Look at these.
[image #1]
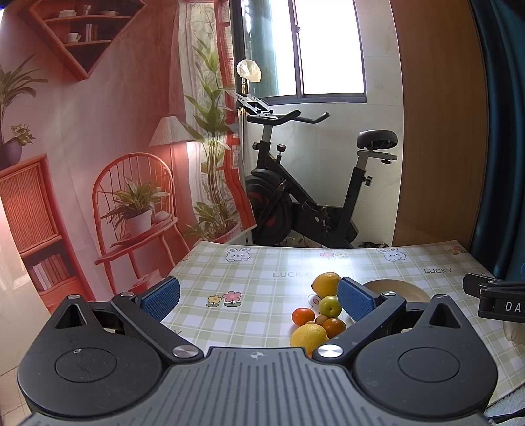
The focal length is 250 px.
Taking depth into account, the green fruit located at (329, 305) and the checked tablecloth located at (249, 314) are 6.3 inches apart.
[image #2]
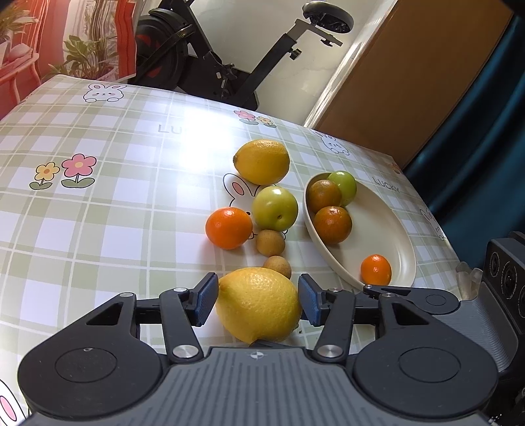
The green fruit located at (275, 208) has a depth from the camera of 8.9 inches.
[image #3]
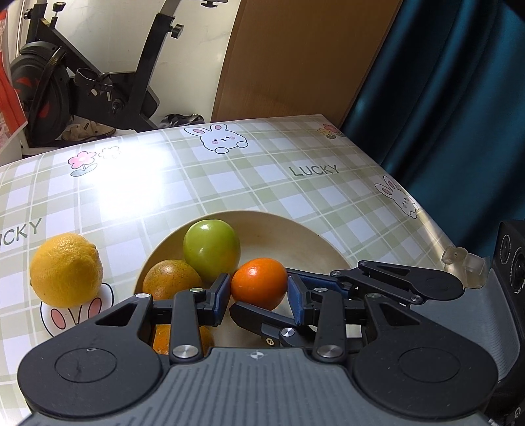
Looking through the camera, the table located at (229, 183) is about 11.1 inches away.
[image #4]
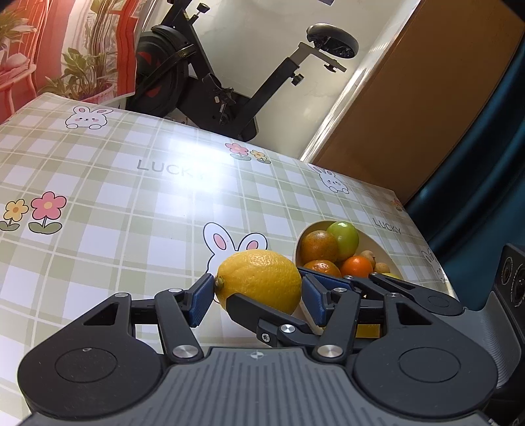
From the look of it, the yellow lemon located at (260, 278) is 5.5 inches from the camera.
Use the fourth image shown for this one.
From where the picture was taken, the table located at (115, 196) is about 8.7 inches away.
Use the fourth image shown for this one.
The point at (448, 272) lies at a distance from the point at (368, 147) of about 15.6 inches.
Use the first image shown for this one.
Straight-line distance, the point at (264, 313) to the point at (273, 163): 40.9 inches.
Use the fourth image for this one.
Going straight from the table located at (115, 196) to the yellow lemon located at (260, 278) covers 7.0 inches.
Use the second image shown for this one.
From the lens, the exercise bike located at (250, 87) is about 36.2 inches away.
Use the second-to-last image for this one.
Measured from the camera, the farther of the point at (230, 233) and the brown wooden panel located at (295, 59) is the brown wooden panel located at (295, 59).
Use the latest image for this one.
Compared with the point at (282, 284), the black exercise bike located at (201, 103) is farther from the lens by 32.8 inches.
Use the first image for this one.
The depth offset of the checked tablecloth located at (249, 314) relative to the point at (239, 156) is -36.3 inches.
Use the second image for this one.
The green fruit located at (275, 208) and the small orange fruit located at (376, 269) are 5.1 inches apart.
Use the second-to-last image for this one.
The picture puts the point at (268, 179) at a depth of 12.0 inches.
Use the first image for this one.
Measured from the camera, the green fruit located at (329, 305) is 16.8 inches away.
